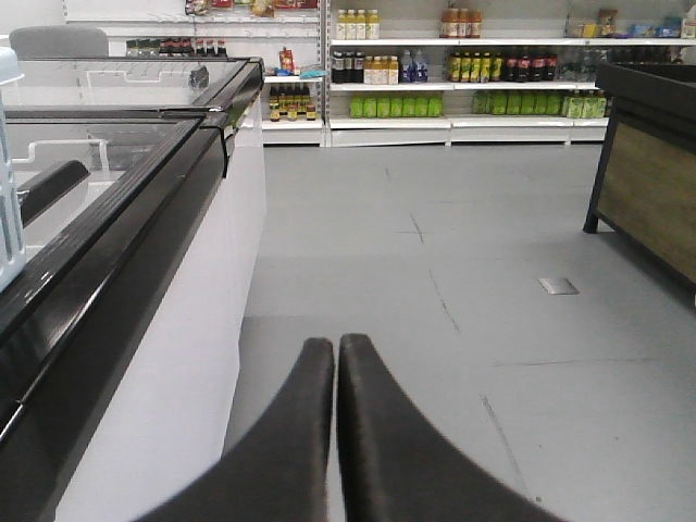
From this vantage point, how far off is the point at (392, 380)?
93 mm, roughly.
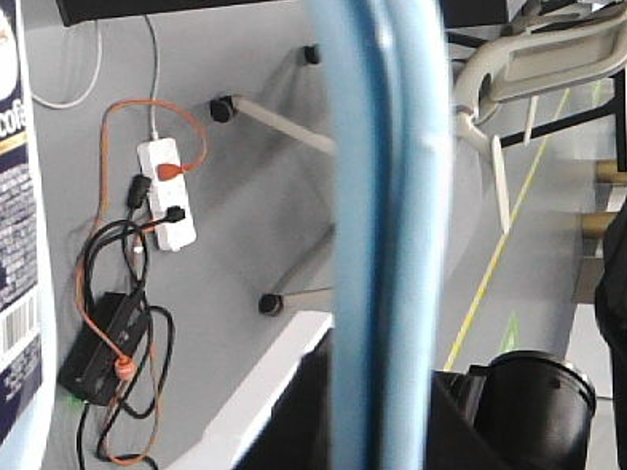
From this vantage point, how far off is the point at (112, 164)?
1465 mm, roughly.
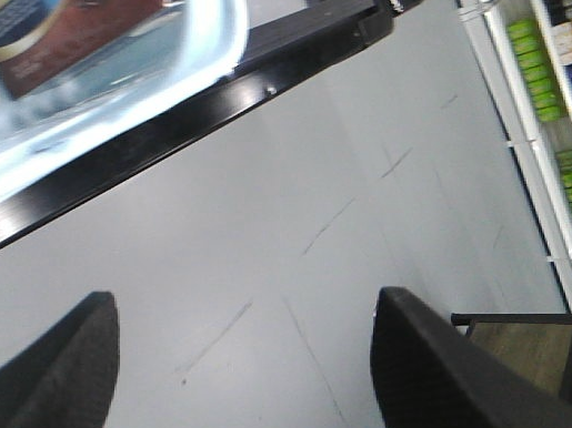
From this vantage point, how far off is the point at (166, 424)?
1384 mm, roughly.
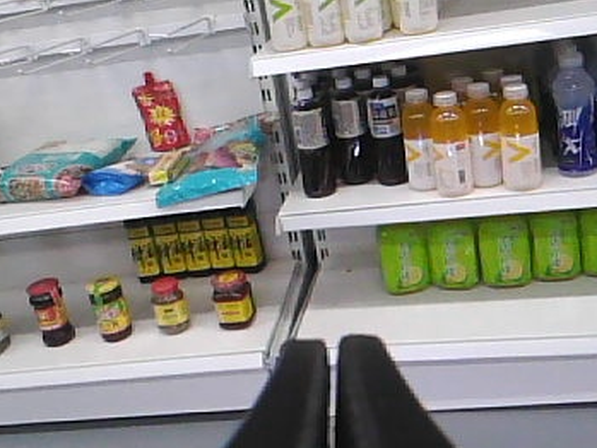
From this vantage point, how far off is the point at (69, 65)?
1898 mm, roughly.
